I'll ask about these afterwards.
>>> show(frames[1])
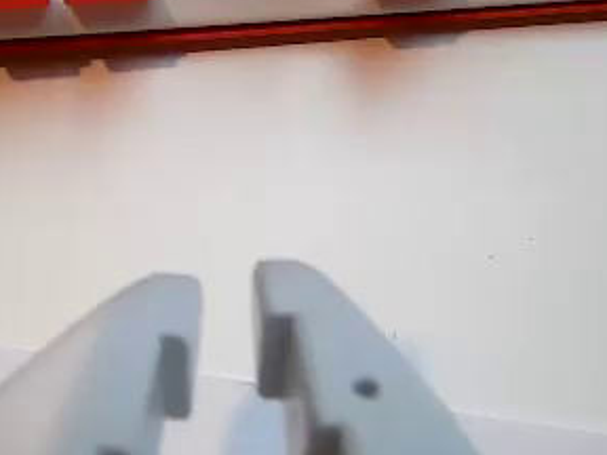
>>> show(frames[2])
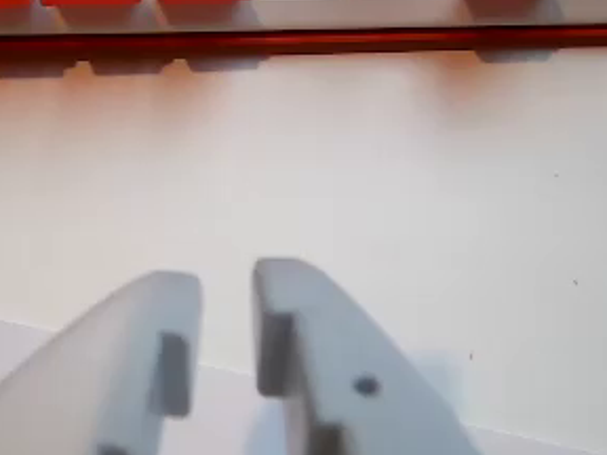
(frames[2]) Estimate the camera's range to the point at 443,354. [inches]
Approximately 8.7 in
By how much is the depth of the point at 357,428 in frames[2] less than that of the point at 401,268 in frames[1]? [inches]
6.2 in
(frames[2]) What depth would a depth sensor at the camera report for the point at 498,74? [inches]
Approximately 10.0 in
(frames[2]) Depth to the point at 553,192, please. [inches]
Approximately 9.6 in
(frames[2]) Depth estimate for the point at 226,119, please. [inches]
Approximately 9.2 in
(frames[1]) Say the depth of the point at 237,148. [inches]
Approximately 9.1 in
